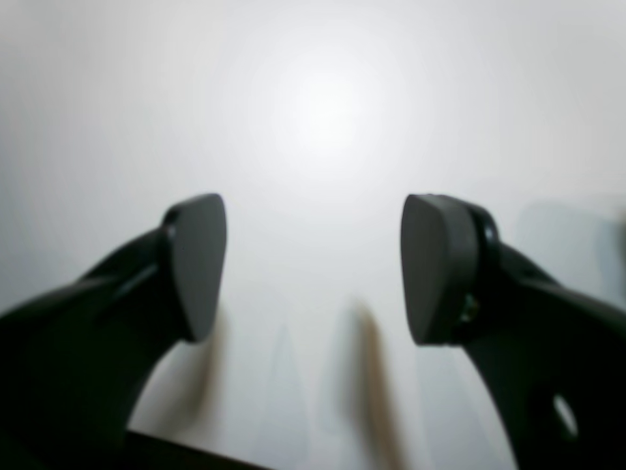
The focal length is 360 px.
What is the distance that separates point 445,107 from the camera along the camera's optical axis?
180 mm

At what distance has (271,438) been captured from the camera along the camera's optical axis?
15.0 centimetres

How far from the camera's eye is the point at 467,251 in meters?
0.074

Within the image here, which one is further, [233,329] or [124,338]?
[233,329]

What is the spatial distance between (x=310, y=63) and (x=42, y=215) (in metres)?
0.151

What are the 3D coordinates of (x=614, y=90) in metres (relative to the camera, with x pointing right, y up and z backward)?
(0.158, 0.076, -0.182)

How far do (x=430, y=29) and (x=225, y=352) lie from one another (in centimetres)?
19.3

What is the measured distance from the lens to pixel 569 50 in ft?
0.610

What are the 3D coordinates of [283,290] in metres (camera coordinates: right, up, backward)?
(-0.013, -0.026, -0.162)

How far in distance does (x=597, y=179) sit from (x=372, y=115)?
116mm

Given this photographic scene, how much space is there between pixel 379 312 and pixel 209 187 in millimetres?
99

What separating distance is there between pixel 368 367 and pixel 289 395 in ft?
0.120

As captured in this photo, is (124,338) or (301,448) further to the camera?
(301,448)

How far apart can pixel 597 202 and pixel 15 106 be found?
29.3 cm

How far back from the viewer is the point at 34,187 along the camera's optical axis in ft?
0.562

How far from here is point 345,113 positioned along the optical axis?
0.586 feet

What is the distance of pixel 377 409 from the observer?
0.500 feet

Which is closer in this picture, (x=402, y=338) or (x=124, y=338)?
(x=124, y=338)

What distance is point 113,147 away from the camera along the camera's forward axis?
0.175 meters

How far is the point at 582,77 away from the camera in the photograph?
7.21 inches

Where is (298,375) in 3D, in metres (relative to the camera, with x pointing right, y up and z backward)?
(-0.006, -0.062, -0.155)
